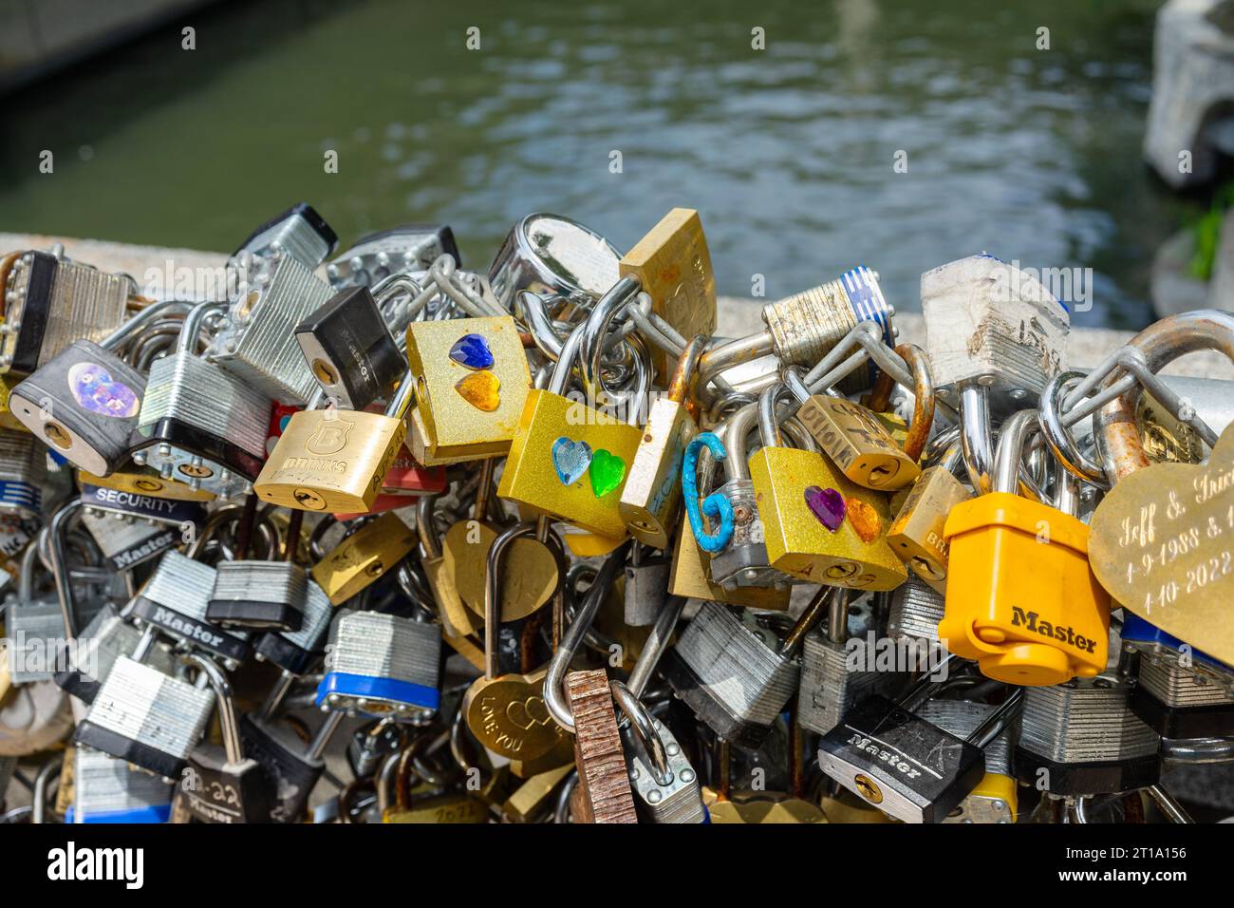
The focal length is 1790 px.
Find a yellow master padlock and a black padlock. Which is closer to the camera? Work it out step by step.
Yellow master padlock: at (1022, 582), depth ≈ 52.1 cm
Black padlock: at (907, 755), depth ≈ 58.2 cm
Compare the depths: 52.1 < 58.2
Answer: yellow master padlock
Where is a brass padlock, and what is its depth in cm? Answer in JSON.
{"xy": [574, 436], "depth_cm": 58.6}
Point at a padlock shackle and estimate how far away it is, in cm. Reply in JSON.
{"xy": [572, 633], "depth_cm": 62.6}
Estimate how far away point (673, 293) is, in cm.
63.8
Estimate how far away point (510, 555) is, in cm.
63.4
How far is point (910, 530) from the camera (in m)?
0.542
